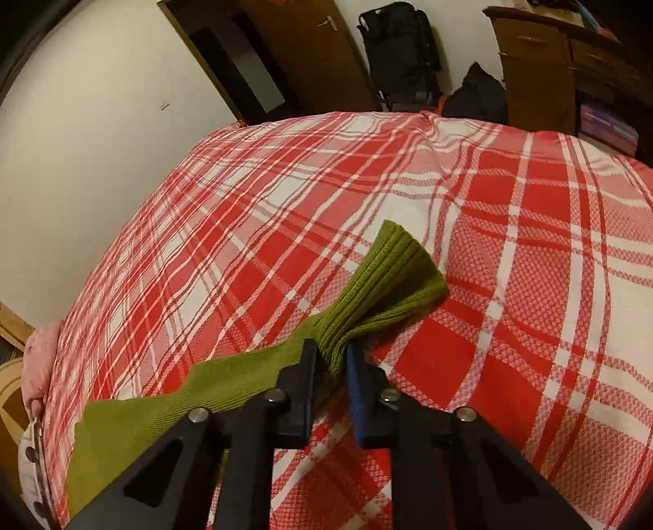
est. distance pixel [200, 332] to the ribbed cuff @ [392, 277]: 183 mm
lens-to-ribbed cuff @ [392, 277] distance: 112 mm
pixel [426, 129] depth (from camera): 235 mm
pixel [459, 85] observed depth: 1112 mm
